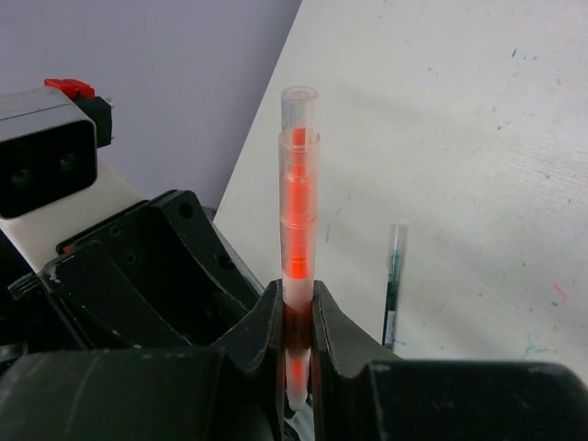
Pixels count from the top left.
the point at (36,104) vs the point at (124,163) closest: The point at (36,104).
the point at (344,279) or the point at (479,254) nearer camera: The point at (479,254).
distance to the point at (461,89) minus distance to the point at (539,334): 3 in.
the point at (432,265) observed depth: 13 in.
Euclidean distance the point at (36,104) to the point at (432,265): 12 in.
